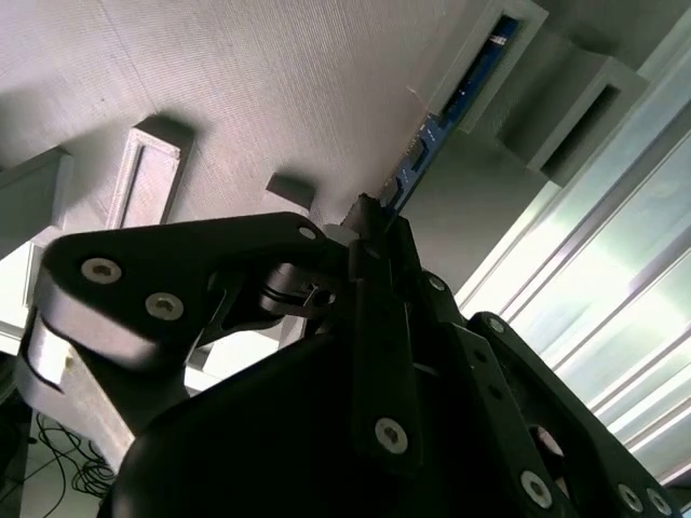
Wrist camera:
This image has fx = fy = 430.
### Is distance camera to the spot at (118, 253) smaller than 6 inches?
Yes.

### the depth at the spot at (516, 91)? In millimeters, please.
138

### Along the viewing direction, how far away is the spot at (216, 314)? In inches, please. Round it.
4

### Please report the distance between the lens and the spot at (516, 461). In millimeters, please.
71

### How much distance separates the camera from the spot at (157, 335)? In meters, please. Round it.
0.07

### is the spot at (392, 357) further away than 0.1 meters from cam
No.

